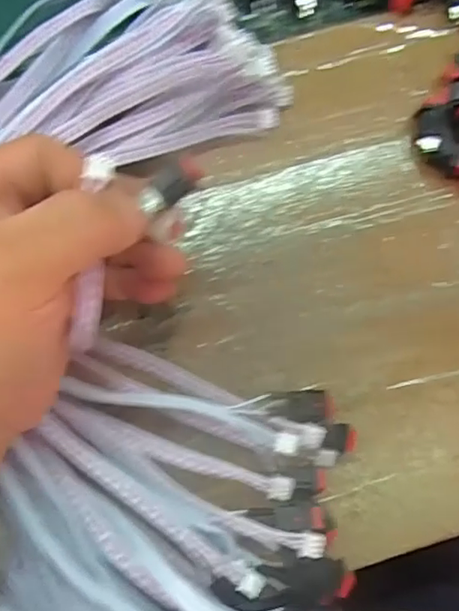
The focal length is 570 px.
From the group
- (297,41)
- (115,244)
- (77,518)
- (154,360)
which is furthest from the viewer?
(297,41)

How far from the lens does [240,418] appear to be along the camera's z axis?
0.249 metres

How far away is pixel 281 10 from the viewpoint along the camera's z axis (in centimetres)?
31.4

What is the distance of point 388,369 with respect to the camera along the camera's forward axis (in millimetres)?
277

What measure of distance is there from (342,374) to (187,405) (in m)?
0.076

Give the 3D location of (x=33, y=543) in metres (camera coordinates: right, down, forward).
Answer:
(-0.082, 0.100, 0.234)

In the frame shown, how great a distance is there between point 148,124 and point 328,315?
125 mm

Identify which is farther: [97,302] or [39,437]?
[39,437]

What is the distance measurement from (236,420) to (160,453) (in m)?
0.036

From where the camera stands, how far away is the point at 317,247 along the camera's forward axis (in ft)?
0.938

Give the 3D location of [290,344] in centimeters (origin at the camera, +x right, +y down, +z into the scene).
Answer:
(2.9, 1.9, 27.6)

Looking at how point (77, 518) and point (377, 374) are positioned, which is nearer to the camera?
point (77, 518)

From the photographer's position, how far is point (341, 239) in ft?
0.942

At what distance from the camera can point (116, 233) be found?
0.201 m

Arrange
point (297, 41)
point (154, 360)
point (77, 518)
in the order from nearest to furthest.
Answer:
1. point (77, 518)
2. point (154, 360)
3. point (297, 41)

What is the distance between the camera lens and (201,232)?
0.924 ft

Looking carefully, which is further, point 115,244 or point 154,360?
point 154,360

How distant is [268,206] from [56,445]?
0.152 meters

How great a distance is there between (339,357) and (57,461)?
0.139 m

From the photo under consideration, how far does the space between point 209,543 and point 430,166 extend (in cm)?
21.0

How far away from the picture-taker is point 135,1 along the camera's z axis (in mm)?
291

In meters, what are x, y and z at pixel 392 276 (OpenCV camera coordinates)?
(0.081, -0.014, 0.285)

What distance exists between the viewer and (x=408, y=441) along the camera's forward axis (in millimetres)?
273
